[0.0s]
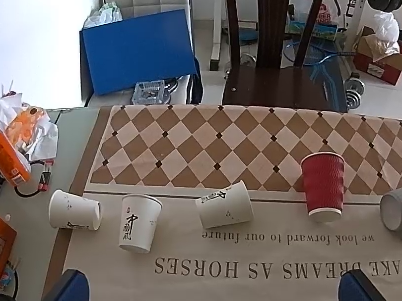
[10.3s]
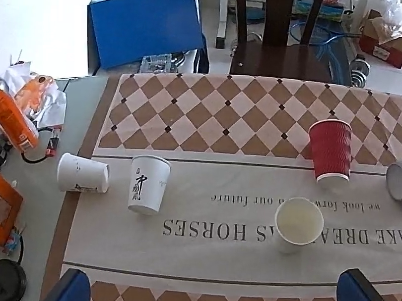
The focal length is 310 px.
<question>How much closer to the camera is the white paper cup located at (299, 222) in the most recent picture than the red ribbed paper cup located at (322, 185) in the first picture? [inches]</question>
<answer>3.0</answer>
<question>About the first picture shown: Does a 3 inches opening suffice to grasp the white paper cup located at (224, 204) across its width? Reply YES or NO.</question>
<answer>YES</answer>
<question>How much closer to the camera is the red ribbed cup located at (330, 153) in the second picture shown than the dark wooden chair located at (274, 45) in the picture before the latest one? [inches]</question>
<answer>28.8</answer>
